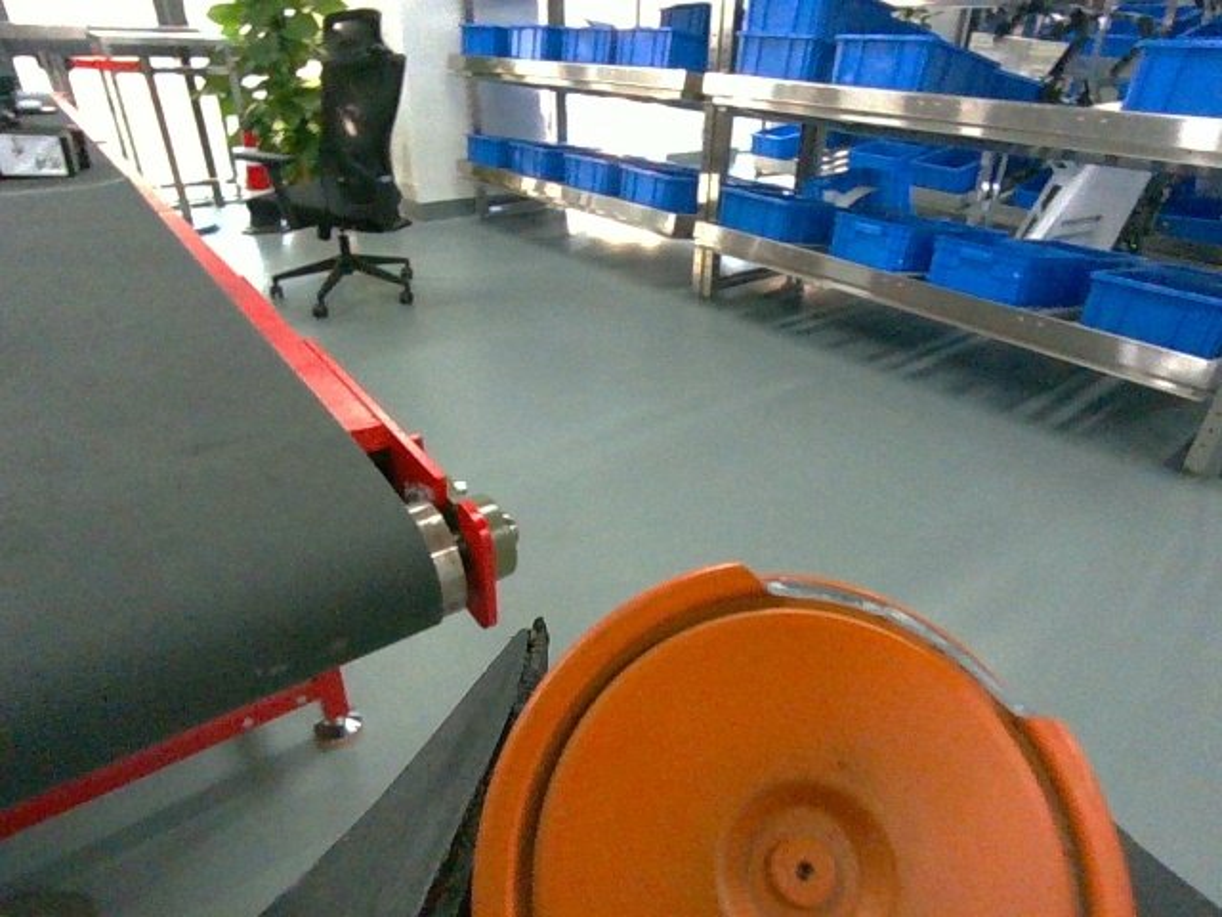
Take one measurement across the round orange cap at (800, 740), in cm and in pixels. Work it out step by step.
Physical size ≈ 5.3 cm
Opposite edges: (506, 740), (1074, 740)
Apparent size = 1074 − 506 = 568 px
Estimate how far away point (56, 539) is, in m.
0.48
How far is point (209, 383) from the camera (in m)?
0.69
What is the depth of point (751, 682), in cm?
6.6
